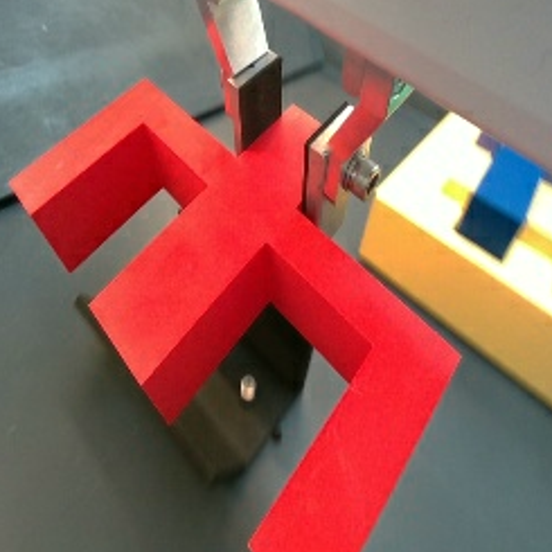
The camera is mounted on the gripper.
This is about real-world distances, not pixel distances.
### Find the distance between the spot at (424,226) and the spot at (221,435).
18.7 cm

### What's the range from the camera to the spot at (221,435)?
20.5 cm

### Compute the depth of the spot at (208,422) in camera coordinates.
20.7 cm

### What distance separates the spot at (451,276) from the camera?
27.0 cm

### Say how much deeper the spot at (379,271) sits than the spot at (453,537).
11.2 cm

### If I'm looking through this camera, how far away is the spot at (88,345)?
23.5 cm

